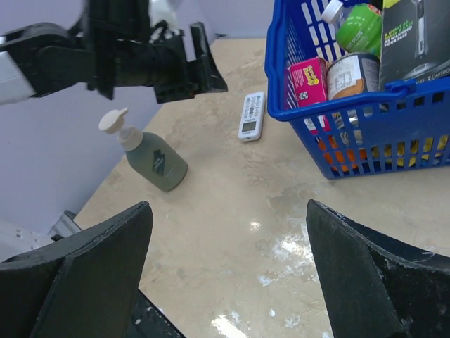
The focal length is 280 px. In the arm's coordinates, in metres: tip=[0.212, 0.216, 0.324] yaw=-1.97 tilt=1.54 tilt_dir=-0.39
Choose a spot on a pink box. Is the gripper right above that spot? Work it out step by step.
Pink box: pixel (308, 74)
Going straight down, the gripper lands at: (330, 313)
Error right in the image ~ 0.060 m (as if seen from straight overhead; perspective puts the point's pixel left of the landing spot)
Error up in the image ~ 0.262 m
Image right, in the arm's axes = (cos(yaw), sin(yaw)) = (cos(-1.97), sin(-1.97)) = (-0.389, -0.921)
Image up, in the arm's axes = (-sin(yaw), cos(yaw)) = (0.921, -0.389)
Move = error right * image right + error up * image up = 0.060 * (-0.389, -0.921) + 0.262 * (0.921, -0.389) = (0.218, -0.157) m
Goal = tip + move = (0.212, 0.216) + (0.218, -0.157) = (0.430, 0.059) m
Length of the move = sqrt(0.218**2 + (-0.157)**2) = 0.269 m
Lined up (within 0.02 m)? 0.269 >= 0.02, so no
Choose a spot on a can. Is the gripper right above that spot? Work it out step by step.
Can: pixel (354, 74)
Going straight down, the gripper lands at: (330, 313)
Error right in the image ~ 0.113 m
Error up in the image ~ 0.237 m
Image right, in the arm's axes = (cos(yaw), sin(yaw)) = (cos(-1.97), sin(-1.97)) = (-0.389, -0.921)
Image up, in the arm's axes = (-sin(yaw), cos(yaw)) = (0.921, -0.389)
Move = error right * image right + error up * image up = 0.113 * (-0.389, -0.921) + 0.237 * (0.921, -0.389) = (0.174, -0.196) m
Goal = tip + move = (0.212, 0.216) + (0.174, -0.196) = (0.386, 0.020) m
Length of the move = sqrt(0.174**2 + (-0.196)**2) = 0.262 m
Lined up (within 0.02 m)? 0.262 >= 0.02, so no
